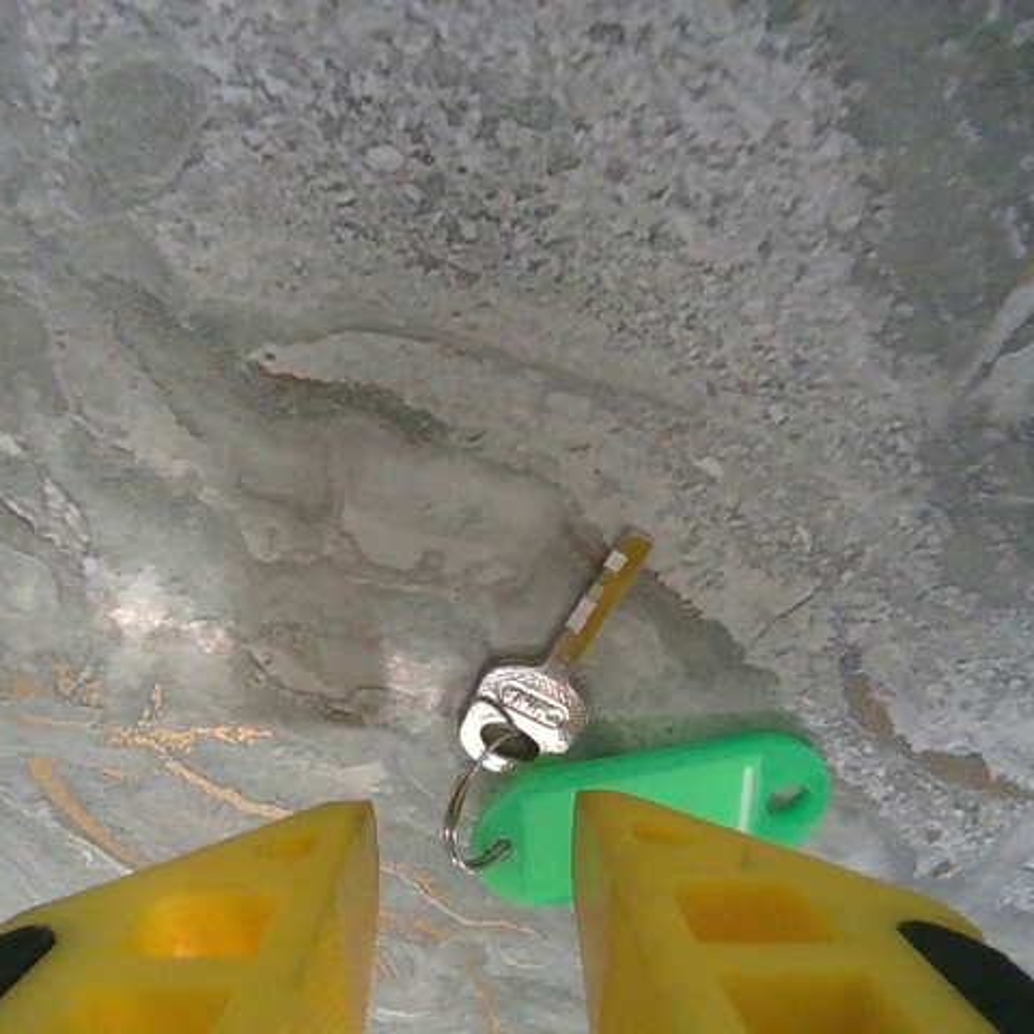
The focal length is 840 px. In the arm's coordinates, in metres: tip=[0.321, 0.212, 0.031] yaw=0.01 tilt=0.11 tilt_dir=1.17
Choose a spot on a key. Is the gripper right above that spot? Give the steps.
Key: at (520, 699)
Going straight down, the gripper lands at: (470, 749)
Gap right in the image ≈ 0.007 m
Gap up in the image ≈ 0.008 m
Image right, in the arm's axes = (cos(yaw), sin(yaw)) = (cos(0.01), sin(0.01)) = (1.000, 0.010)
Image up, in the arm's axes = (-sin(yaw), cos(yaw)) = (-0.010, 1.000)
Move = gap right × image right + gap up × image up = 0.007 × (1.000, 0.010) + 0.008 × (-0.010, 1.000) = (0.007, 0.008) m
Target = tip + move = (0.321, 0.212) + (0.007, 0.008) = (0.328, 0.220) m
Distance to move = √(0.007² + 0.008²) = 0.011 m
Lined up (within 0.02 m)? 0.011 < 0.02, so yes
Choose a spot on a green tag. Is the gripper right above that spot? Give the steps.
Green tag: at (759, 785)
Going straight down, the gripper lands at: (470, 749)
Gap right in the image ≈ 0.038 m
Gap up in the image ≈ -0.006 m
Image right, in the arm's axes = (cos(yaw), sin(yaw)) = (cos(0.01), sin(0.01)) = (1.000, 0.010)
Image up, in the arm's axes = (-sin(yaw), cos(yaw)) = (-0.010, 1.000)
Move = gap right × image right + gap up × image up = 0.038 × (1.000, 0.010) + (-0.006) × (-0.010, 1.000) = (0.038, -0.006) m
Target = tip + move = (0.321, 0.212) + (0.038, -0.006) = (0.359, 0.206) m
Distance to move = √(0.038² + (-0.006)²) = 0.038 m
Lined up (within 0.02 m)? 0.038 ≥ 0.02, so no
